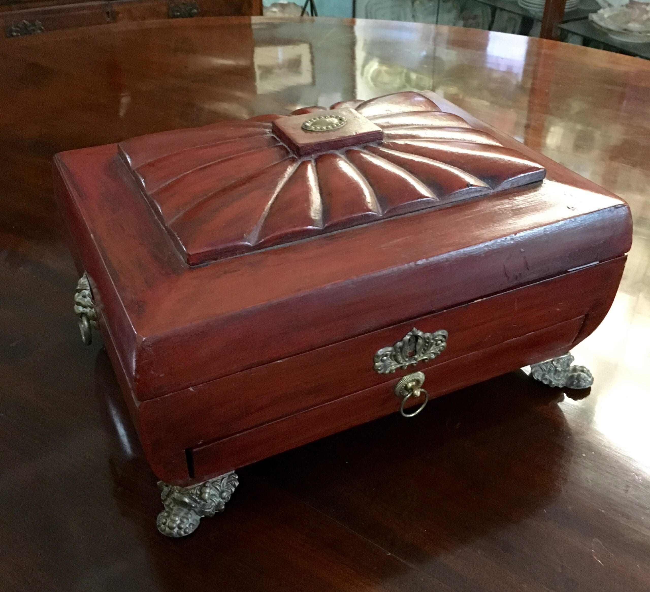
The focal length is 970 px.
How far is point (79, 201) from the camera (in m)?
0.543
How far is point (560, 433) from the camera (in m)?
0.563
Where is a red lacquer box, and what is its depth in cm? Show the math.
Position in the image: (327, 276)
Edges: (82, 315), (628, 225)
Size in pixels = sqrt((628 - 82)**2 + (315 - 225)**2) = 553 px
True size ~ 29.2 cm
Depth = focal length * true size / size in pixels = 970 * 29.2 / 553 = 51.2 cm
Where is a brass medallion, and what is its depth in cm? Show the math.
Position in the image: (324, 123)
Edges: (301, 126), (346, 120)
Size in pixels = sqrt((346 - 301)**2 + (126 - 120)**2) = 45 px
True size ~ 2.7 cm
Depth = focal length * true size / size in pixels = 970 * 2.7 / 45 = 58.2 cm
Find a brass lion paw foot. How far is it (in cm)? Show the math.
Position in the image: (193, 503)
Edges: (157, 524), (237, 479)
Size in pixels = sqrt((237 - 157)**2 + (524 - 479)**2) = 92 px
True size ~ 4.8 cm
Depth = focal length * true size / size in pixels = 970 * 4.8 / 92 = 50.6 cm
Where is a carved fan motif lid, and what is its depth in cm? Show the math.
Position in the image: (314, 173)
Edges: (145, 190), (538, 164)
Size in pixels = sqrt((538 - 145)**2 + (190 - 164)**2) = 394 px
True size ~ 21.8 cm
Depth = focal length * true size / size in pixels = 970 * 21.8 / 394 = 53.7 cm
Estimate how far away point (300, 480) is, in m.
0.536
